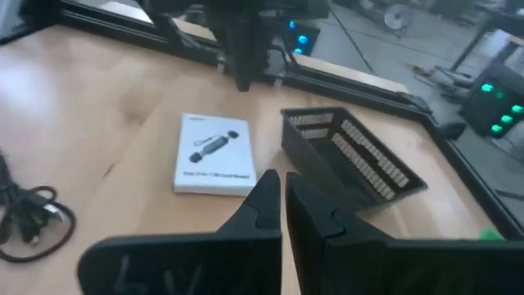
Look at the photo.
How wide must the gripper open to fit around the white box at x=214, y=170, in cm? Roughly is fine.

roughly 8 centimeters

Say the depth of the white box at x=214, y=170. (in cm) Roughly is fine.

28 centimeters or so.

